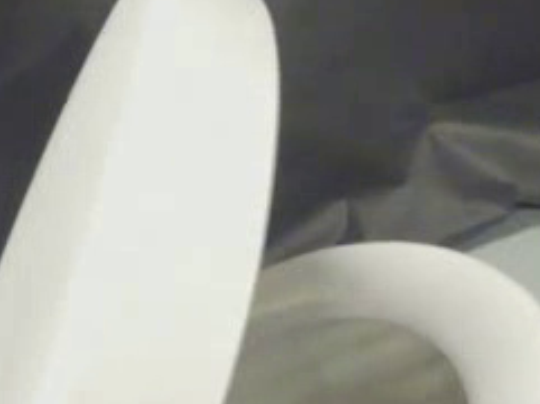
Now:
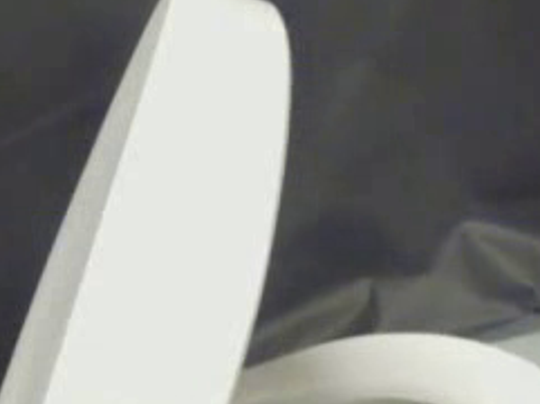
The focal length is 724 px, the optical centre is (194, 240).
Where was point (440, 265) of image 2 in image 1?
[414, 174]
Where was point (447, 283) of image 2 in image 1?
[424, 191]
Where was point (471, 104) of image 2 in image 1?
[407, 8]
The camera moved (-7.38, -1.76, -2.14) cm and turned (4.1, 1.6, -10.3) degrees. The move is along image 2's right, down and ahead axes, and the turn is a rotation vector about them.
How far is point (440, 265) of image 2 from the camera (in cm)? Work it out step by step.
Match in image 1: (414, 174)
Lens distortion: too large to triangulate
Depth by eye ≈ 112.4 cm
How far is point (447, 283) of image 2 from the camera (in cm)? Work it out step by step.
Match in image 1: (424, 191)
Lens distortion: too large to triangulate
Depth by eye ≈ 113.1 cm
